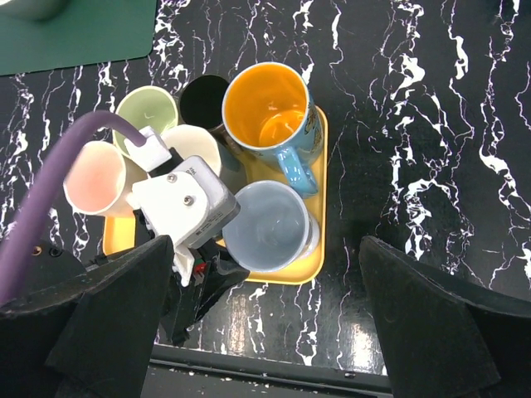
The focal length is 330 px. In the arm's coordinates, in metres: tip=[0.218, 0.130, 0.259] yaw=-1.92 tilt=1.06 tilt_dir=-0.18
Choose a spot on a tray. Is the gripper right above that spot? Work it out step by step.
Tray: pixel (314, 267)
Spot straight below the gripper: (330, 251)
Offset right in the picture: about -0.018 m
Offset up in the picture: about -0.018 m
Picture right, in the arm's axes = (cos(yaw), sin(yaw)) = (cos(-1.92), sin(-1.92)) = (-0.342, -0.940)
Picture up, in the arm's axes = (-sin(yaw), cos(yaw)) = (0.940, -0.342)
Move = offset right * picture right + offset up * picture up = -0.018 * (-0.342, -0.940) + (-0.018) * (0.940, -0.342) = (-0.011, 0.023) m
New position = tip + move = (0.218, 0.130) + (-0.011, 0.023) = (0.207, 0.153) m
Distance to move = sqrt((-0.011)^2 + 0.023^2) = 0.025 m
Lined up (within 0.02 m)? 0.025 >= 0.02, so no
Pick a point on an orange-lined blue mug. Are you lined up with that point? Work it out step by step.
Orange-lined blue mug: pixel (267, 108)
Spot straight below the gripper: (330, 251)
Offset right in the picture: about -0.059 m
Offset up in the picture: about 0.165 m
Picture right, in the arm's axes = (cos(yaw), sin(yaw)) = (cos(-1.92), sin(-1.92)) = (-0.342, -0.940)
Picture up, in the arm's axes = (-sin(yaw), cos(yaw)) = (0.940, -0.342)
Move = offset right * picture right + offset up * picture up = -0.059 * (-0.342, -0.940) + 0.165 * (0.940, -0.342) = (0.175, -0.001) m
New position = tip + move = (0.218, 0.130) + (0.175, -0.001) = (0.393, 0.129) m
Distance to move = sqrt(0.175^2 + (-0.001)^2) = 0.175 m
Lined up (within 0.02 m)? 0.175 >= 0.02, so no
